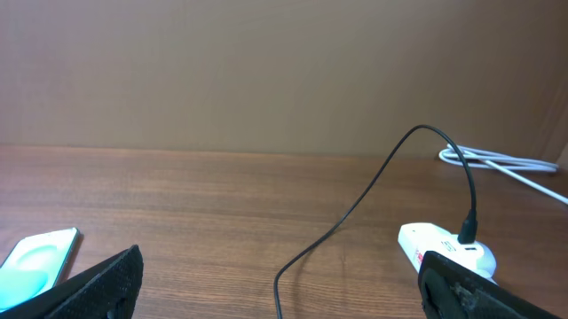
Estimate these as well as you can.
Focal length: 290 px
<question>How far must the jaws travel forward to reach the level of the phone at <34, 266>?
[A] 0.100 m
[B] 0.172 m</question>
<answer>[B]</answer>
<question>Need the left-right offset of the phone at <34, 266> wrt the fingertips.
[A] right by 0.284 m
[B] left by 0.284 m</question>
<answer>[B]</answer>
